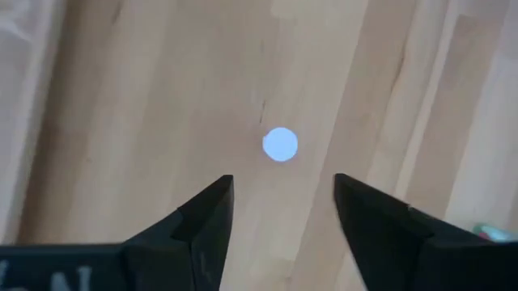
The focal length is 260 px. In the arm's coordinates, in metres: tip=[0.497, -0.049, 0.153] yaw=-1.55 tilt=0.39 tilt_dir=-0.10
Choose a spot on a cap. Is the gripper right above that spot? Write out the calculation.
Cap: at (280, 145)
Going straight down, the gripper lands at: (260, 167)
Gap right in the image ≈ 0.011 m
Gap up in the image ≈ 0.022 m
Image right, in the arm's axes = (cos(yaw), sin(yaw)) = (cos(-1.55), sin(-1.55)) = (0.021, -1.000)
Image up, in the arm's axes = (-sin(yaw), cos(yaw)) = (1.000, 0.021)
Move = gap right * image right + gap up * image up = 0.011 * (0.021, -1.000) + 0.022 * (1.000, 0.021) = (0.022, -0.011) m
New position = tip + move = (0.497, -0.049) + (0.022, -0.011) = (0.519, -0.060) m
Distance to move = sqrt(0.022^2 + (-0.011)^2) = 0.025 m
Lined up (within 0.02 m)? 0.025 >= 0.02, so no
